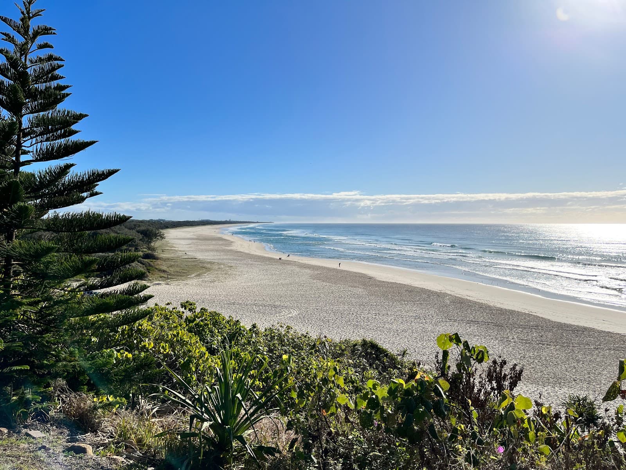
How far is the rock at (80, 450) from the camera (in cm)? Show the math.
Edges: (65, 448), (92, 450)
True span ≈ 18.6 cm
Apparent span = √((92 − 65)² + (450 − 448)²) = 27 px
Focal length ≈ 340 px
Distance = focal length × true span / apparent span = 340 × 18.6 / 27 = 234.2 cm
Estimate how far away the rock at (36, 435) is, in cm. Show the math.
Edges: (25, 434), (45, 434)
True span ≈ 14.3 cm
Apparent span = 45 − 25 = 20 px
Distance = focal length × true span / apparent span = 340 × 14.3 / 20 = 243.1 cm
